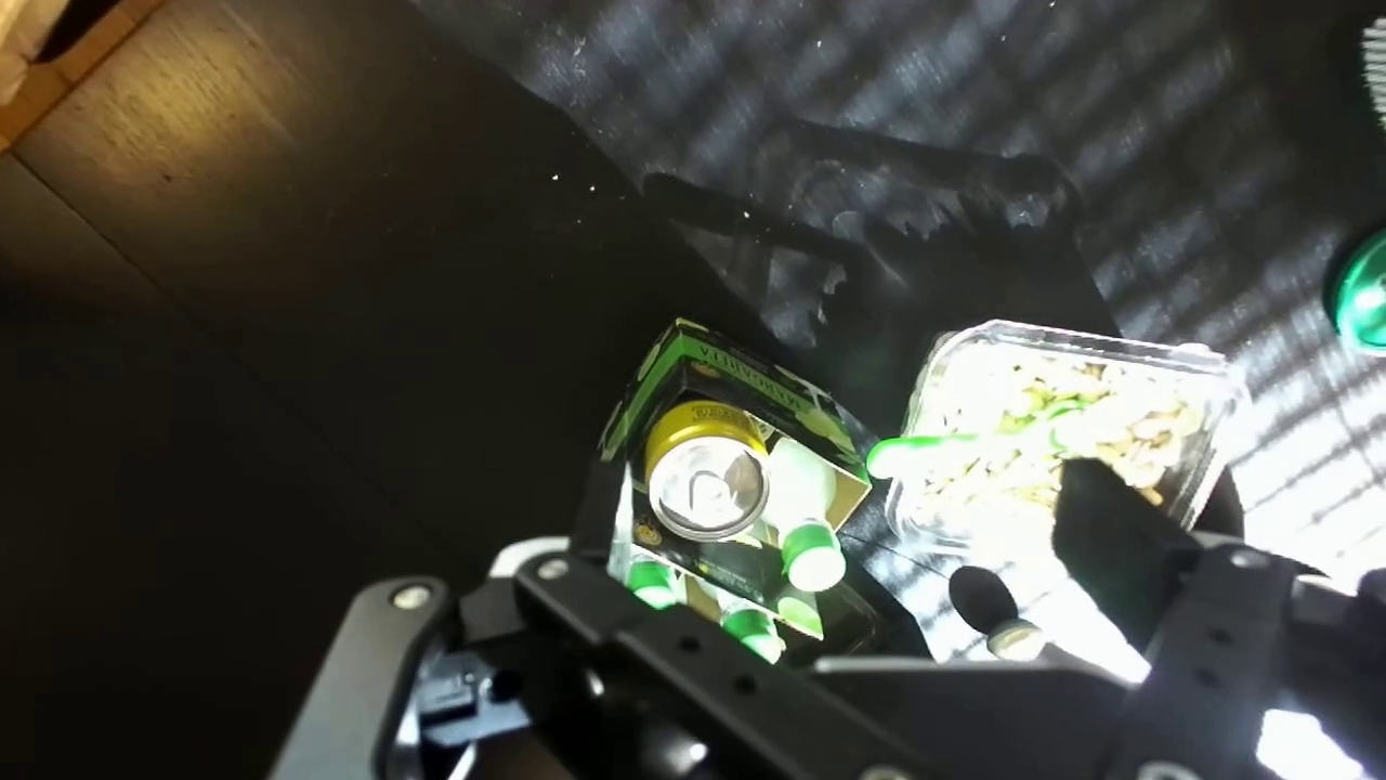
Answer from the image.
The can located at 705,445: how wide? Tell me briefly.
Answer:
5.3 cm wide.
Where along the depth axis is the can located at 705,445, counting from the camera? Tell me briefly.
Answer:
I'd say 34.5 cm.
